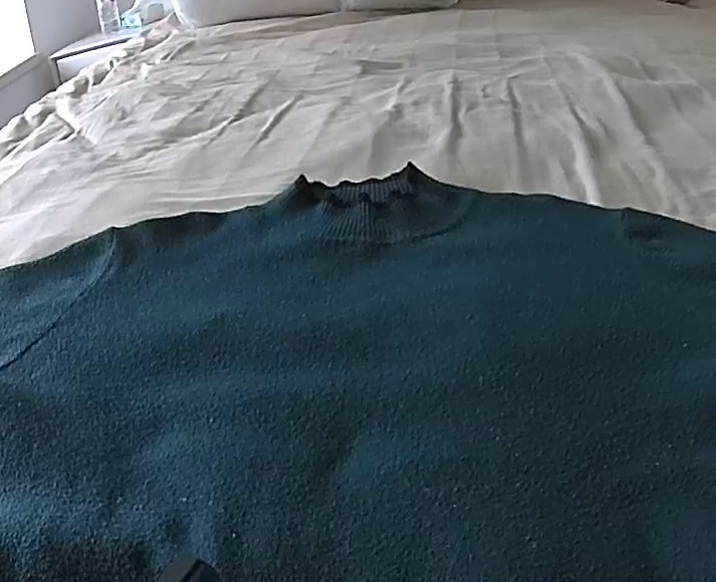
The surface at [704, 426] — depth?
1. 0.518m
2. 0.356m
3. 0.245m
3
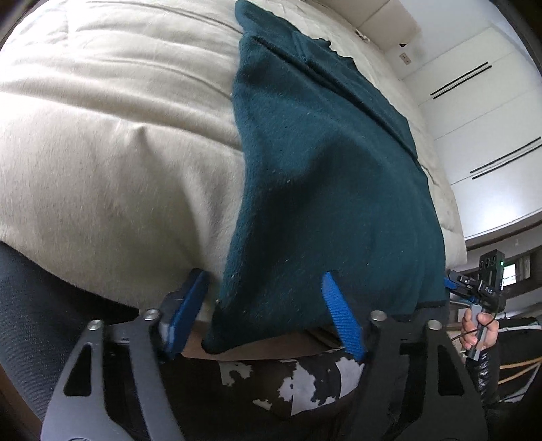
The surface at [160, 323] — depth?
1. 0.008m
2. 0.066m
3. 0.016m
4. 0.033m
2
